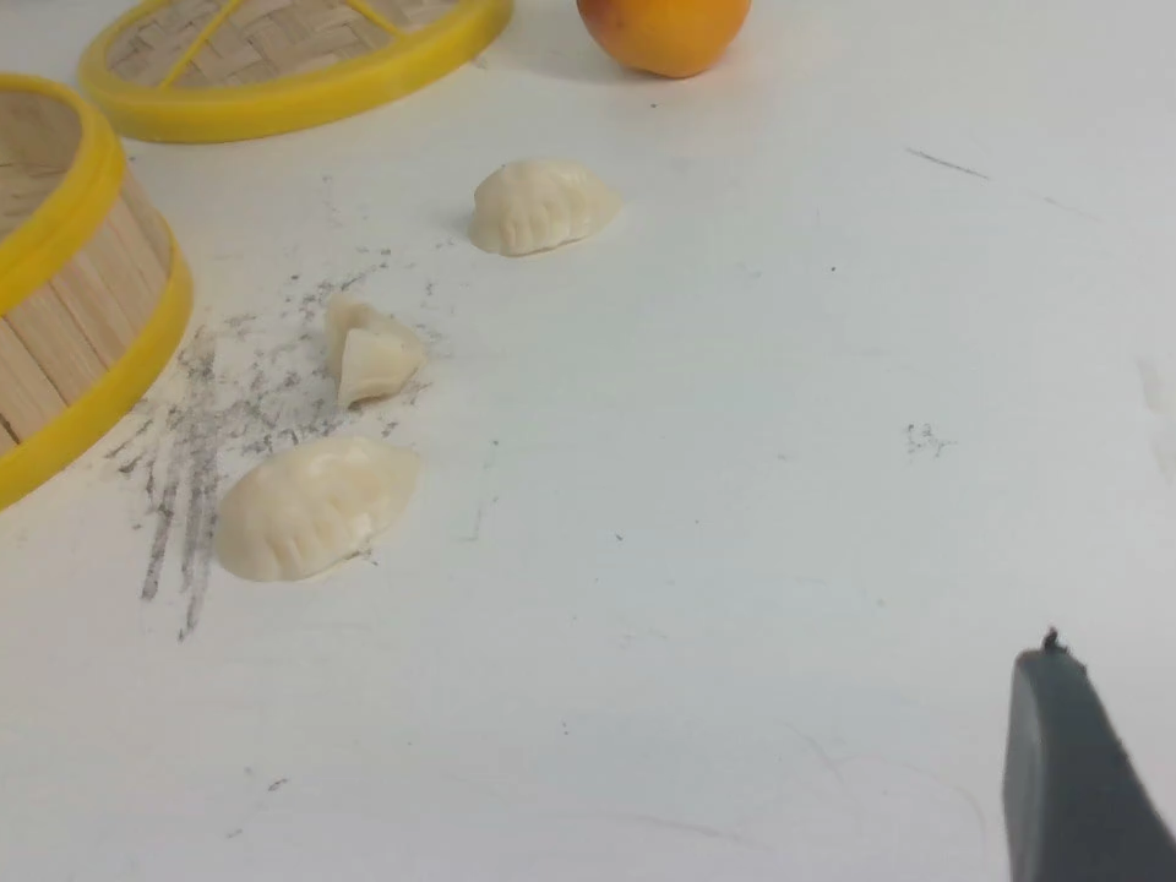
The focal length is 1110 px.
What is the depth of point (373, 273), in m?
0.377
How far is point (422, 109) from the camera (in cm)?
45.4
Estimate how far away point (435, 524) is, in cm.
29.2
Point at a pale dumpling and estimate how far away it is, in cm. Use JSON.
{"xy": [374, 347], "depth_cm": 32.7}
